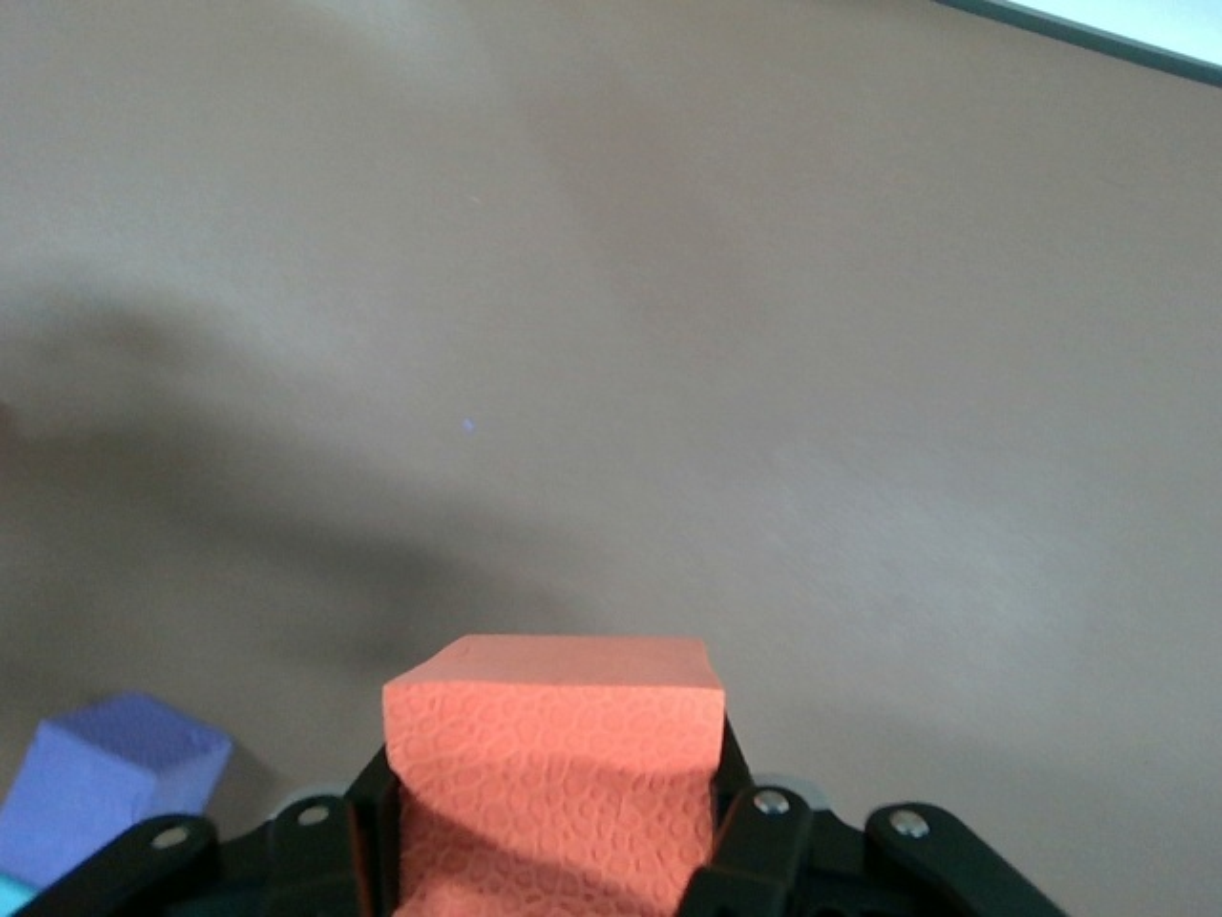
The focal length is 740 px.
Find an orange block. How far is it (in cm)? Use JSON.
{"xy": [554, 759], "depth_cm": 12.7}
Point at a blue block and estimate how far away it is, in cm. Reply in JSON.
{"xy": [107, 765], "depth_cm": 31.7}
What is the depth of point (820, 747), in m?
0.36
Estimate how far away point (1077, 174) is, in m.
0.39
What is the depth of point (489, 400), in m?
0.39
